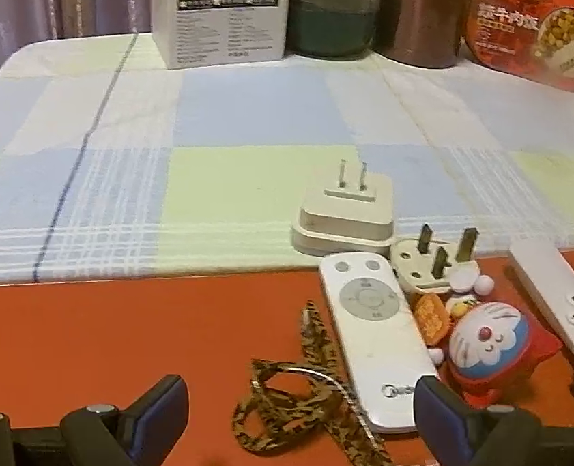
the point at (96, 346) z distance from camera = 24.0 cm
the point at (238, 18) range from camera = 50.5 cm
the leopard-print lanyard @ (310, 414) distance from the point at (409, 361) = 5.5 cm
